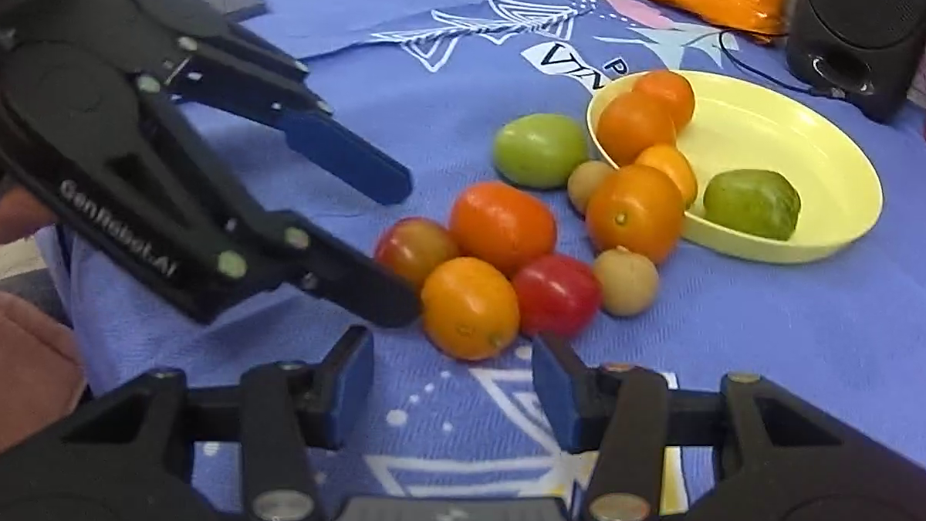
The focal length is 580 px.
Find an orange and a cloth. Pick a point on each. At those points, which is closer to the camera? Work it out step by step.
Orange: at (471, 313), depth ≈ 16.8 cm
Cloth: at (891, 334), depth ≈ 19.9 cm
Depths: 16.8 < 19.9
Closer to the camera: orange
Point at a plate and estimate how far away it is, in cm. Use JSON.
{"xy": [745, 125], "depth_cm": 34.5}
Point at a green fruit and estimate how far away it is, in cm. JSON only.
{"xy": [754, 202], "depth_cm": 23.0}
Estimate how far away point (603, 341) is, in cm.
19.7
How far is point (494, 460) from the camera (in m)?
0.148
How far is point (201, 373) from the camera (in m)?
0.168
